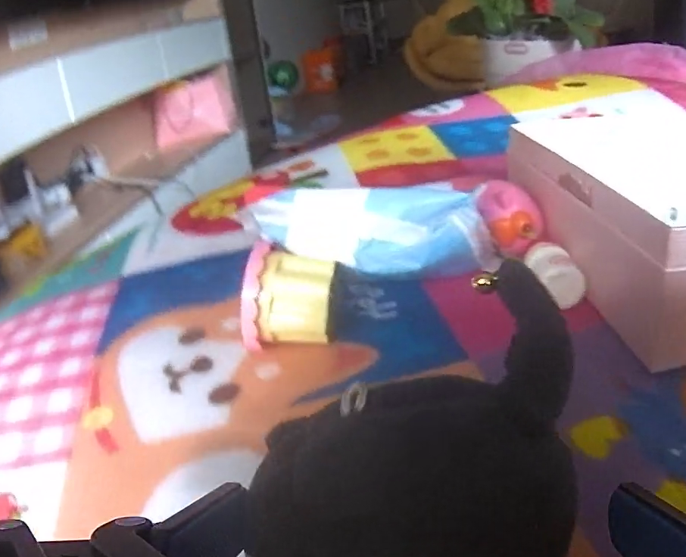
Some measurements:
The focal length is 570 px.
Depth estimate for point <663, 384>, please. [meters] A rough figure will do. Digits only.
0.21
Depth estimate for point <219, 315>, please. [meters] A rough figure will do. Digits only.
0.33
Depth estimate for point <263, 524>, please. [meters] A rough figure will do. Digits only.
0.12
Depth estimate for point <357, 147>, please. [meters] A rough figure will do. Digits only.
0.56
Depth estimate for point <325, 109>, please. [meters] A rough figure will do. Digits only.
3.53
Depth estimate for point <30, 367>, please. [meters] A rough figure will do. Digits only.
0.32
